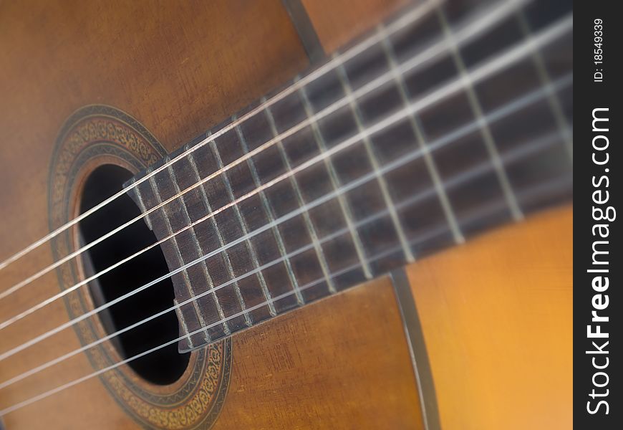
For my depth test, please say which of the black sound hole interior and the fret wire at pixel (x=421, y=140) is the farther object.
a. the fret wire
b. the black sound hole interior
b

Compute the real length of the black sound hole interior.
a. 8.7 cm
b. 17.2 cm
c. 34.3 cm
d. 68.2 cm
a

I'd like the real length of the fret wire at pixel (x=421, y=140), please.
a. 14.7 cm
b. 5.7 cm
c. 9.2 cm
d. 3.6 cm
b

